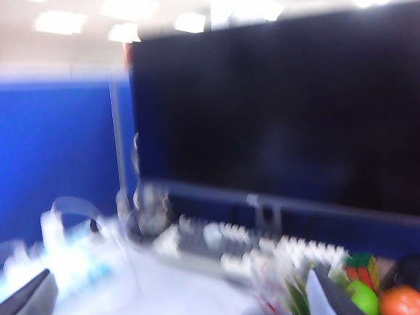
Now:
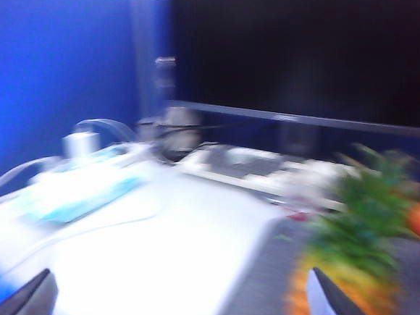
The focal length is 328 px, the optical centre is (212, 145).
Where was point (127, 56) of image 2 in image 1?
[103, 137]
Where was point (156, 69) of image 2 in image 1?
[133, 148]
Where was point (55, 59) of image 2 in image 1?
[30, 146]
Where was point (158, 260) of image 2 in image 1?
out of view
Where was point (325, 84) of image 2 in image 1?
[285, 171]
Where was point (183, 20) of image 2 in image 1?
[154, 110]
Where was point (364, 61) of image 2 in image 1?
[317, 151]
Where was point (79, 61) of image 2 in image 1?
[54, 146]
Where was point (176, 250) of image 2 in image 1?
out of view
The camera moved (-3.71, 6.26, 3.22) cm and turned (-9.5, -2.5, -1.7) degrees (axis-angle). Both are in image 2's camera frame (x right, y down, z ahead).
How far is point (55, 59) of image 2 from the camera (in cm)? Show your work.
In image 1: (30, 146)
Lens distortion: small
With the camera's turn undone = (30, 146) rotated by (9.5, 2.5, 1.7) degrees = (47, 87)
Parallax in y = 87 - 59 = 28 px
Pixels from centre = 87 - 145 = -58 px
Depth = (focal length * move down - pixels from centre * move ahead) / parallax = (328 * 6.26 - (-58) * 3.22) / 28 = (2053.28 - (-186.76)) / 28 = 2240.04 / 28 = 80.0 cm
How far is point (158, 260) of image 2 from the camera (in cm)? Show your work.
In image 1: out of view, so can't triangulate
Depth by eye: about 53.9 cm
